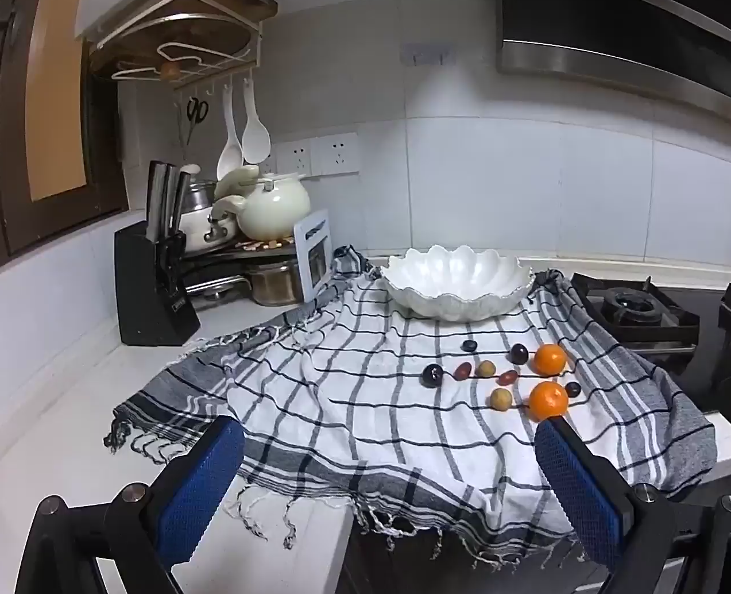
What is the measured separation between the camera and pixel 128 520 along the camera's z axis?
0.06 meters

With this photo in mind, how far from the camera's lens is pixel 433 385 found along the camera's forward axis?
425 millimetres

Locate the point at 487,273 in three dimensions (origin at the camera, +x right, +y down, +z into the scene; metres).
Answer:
(0.255, -0.051, 0.712)

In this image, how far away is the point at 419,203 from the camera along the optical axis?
29.73 inches

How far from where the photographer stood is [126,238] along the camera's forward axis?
0.51 meters

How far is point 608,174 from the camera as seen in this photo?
2.052 ft

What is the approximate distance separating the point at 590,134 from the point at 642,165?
0.16 m

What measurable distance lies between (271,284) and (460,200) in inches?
17.22

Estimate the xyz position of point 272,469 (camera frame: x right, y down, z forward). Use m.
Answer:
(-0.098, 0.175, 0.323)

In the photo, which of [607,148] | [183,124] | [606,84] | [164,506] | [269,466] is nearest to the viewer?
[164,506]

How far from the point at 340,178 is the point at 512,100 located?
0.42 m

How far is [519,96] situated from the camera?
0.61 metres

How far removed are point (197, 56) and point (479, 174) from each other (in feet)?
2.05

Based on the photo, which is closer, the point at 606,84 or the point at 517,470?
the point at 517,470

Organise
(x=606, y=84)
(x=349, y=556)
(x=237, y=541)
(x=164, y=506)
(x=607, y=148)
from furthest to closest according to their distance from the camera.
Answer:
1. (x=607, y=148)
2. (x=606, y=84)
3. (x=349, y=556)
4. (x=237, y=541)
5. (x=164, y=506)

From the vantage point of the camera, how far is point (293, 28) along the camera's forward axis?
632mm

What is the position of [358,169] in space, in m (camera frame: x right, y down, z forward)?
(-0.018, -0.282, 0.748)

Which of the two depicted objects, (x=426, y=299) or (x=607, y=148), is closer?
(x=426, y=299)

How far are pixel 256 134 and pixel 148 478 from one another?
0.64 meters

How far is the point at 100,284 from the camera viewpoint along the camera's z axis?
0.58 metres

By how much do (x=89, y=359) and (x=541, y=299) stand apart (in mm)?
887

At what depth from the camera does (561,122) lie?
60.9 centimetres

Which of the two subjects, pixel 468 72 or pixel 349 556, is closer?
pixel 349 556
